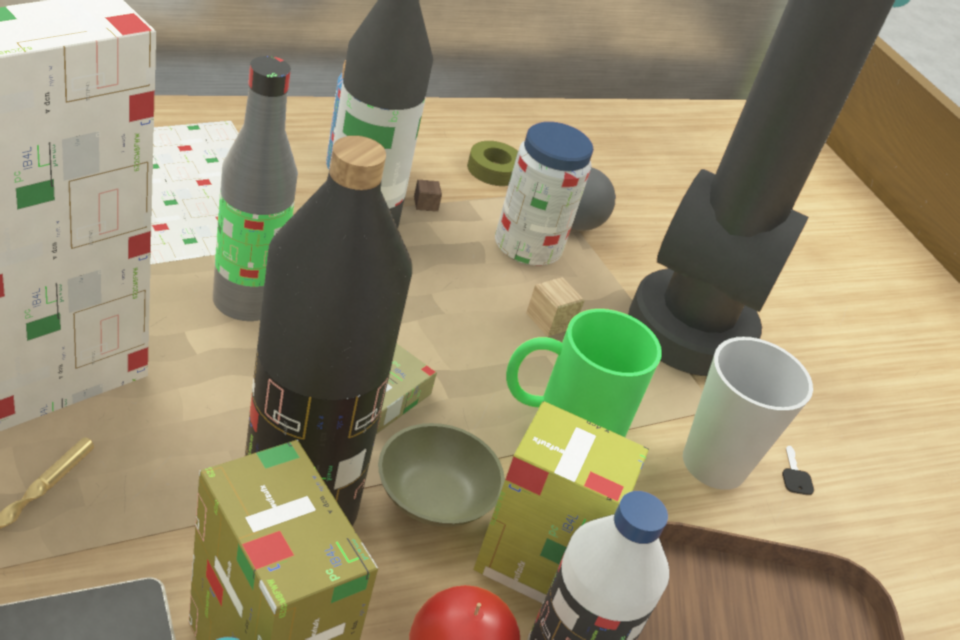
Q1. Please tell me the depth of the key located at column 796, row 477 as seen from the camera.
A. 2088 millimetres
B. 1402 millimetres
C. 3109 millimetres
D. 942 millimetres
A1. D. 942 millimetres

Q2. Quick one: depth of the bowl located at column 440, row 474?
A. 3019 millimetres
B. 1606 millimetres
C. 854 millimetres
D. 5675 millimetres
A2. C. 854 millimetres

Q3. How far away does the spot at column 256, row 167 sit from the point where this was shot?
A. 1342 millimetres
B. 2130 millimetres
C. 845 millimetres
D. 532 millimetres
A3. C. 845 millimetres

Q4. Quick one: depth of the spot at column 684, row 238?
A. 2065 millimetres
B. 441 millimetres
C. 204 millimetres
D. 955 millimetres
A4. D. 955 millimetres

